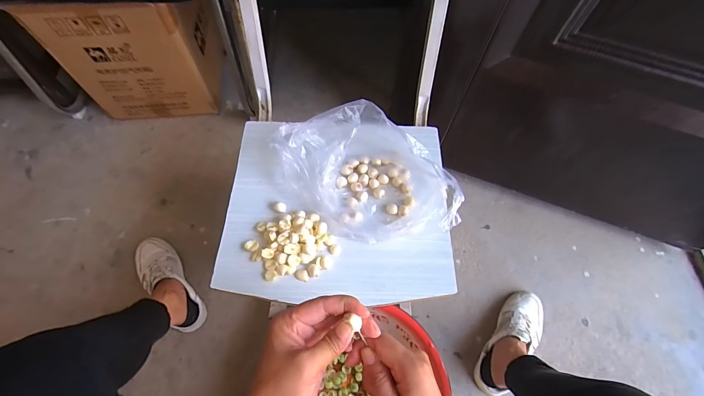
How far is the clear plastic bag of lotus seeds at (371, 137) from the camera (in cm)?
48.1
